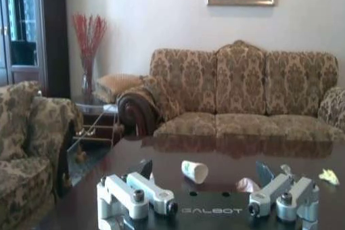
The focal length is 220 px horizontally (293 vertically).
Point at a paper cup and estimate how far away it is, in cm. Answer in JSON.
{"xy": [194, 170], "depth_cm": 90.8}
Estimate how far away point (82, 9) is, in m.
2.815
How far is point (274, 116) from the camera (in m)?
2.296
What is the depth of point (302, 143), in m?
1.362
